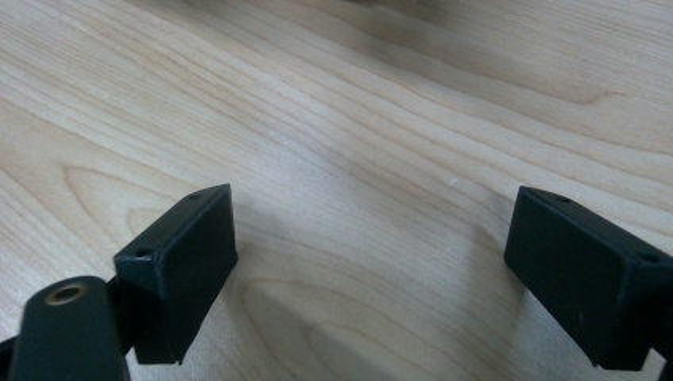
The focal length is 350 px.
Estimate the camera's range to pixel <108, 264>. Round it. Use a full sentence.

In this image, the depth of pixel <108, 264> is roughly 0.10 m.

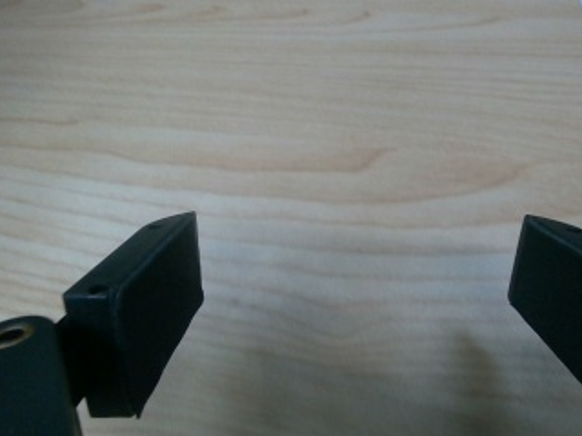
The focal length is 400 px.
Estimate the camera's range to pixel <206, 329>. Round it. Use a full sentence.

In this image, the depth of pixel <206, 329> is roughly 0.12 m.

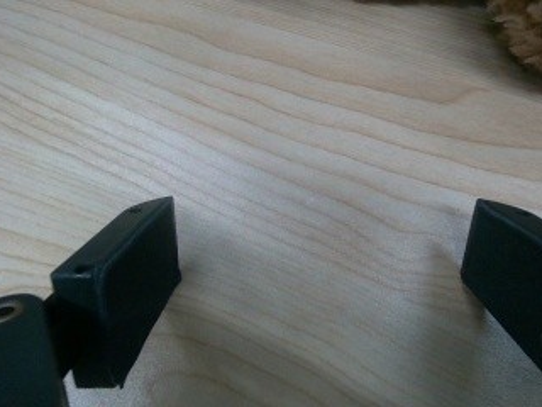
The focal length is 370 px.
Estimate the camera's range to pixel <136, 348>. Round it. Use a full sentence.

In this image, the depth of pixel <136, 348> is roughly 0.07 m.

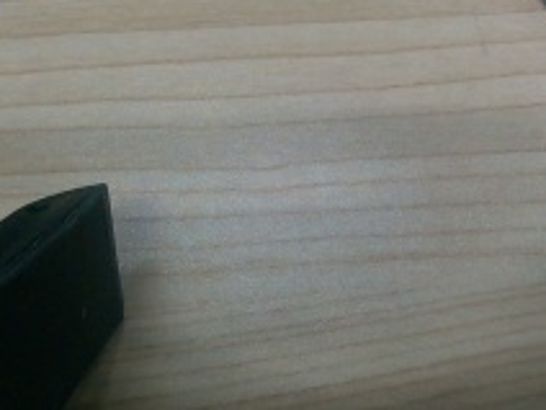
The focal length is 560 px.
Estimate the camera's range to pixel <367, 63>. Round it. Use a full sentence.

In this image, the depth of pixel <367, 63> is roughly 0.12 m.

